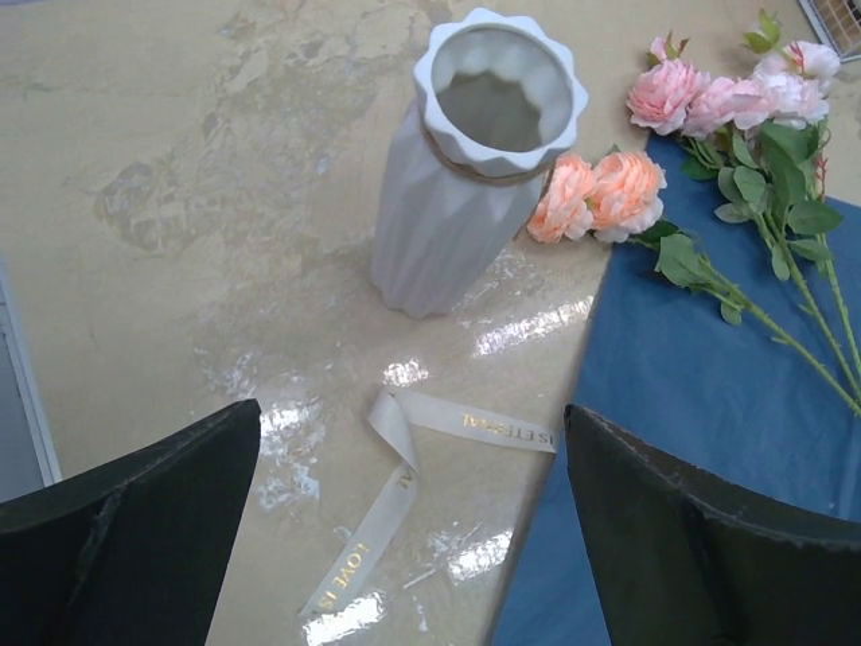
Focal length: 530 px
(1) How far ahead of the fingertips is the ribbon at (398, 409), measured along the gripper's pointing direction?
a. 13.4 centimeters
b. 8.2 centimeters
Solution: a. 13.4 centimeters
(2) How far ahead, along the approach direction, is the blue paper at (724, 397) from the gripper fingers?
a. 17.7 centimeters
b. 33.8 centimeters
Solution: a. 17.7 centimeters
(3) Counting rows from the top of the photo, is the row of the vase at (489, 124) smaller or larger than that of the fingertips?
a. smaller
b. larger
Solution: a. smaller
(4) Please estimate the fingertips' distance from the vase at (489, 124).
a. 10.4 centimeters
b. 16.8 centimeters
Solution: b. 16.8 centimeters
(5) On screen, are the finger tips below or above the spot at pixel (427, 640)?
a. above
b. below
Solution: a. above
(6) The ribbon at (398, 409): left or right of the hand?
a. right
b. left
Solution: b. left
